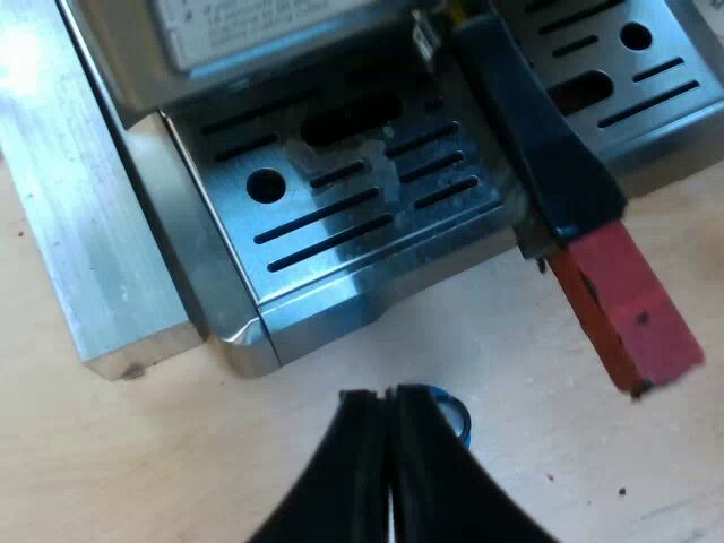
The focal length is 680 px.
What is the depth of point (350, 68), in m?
0.361
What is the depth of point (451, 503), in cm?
8.0
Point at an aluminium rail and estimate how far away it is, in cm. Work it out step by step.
Location: (79, 226)
Opposite edges: (21, 205), (121, 162)
Apparent size = √((121 - 21)² + (205 - 162)²) = 109 px
Actual size ≈ 5.0 cm
Distance = focal length · actual size / apparent size = 680 · 5.0 / 109 = 31.2 cm
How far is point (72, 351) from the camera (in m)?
0.363
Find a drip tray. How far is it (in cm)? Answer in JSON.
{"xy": [351, 215], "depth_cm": 33.8}
